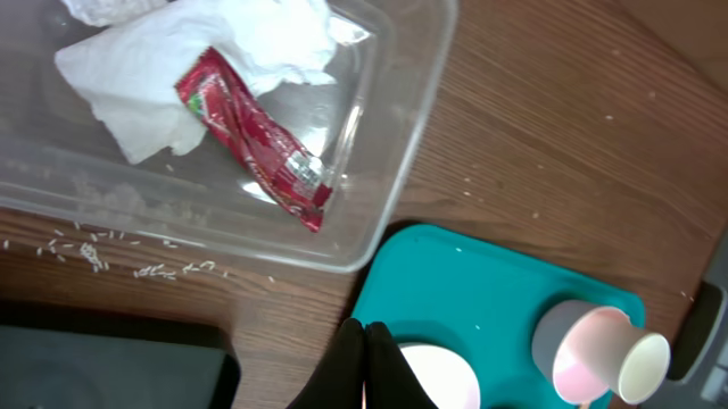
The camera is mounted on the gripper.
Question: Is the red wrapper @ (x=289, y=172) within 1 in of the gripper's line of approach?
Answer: no

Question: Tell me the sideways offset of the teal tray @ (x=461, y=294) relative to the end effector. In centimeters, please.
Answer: My estimate is 10.3 cm right.

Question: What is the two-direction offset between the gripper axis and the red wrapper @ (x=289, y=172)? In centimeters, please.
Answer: It's 5.7 cm left and 2.7 cm down.

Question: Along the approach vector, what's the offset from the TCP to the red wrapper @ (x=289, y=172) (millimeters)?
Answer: 190 mm.

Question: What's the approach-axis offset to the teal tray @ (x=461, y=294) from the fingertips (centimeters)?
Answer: 24.5 cm along the approach axis.

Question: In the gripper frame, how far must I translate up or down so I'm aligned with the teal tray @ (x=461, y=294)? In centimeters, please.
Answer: It's 18.9 cm down in the gripper's frame.

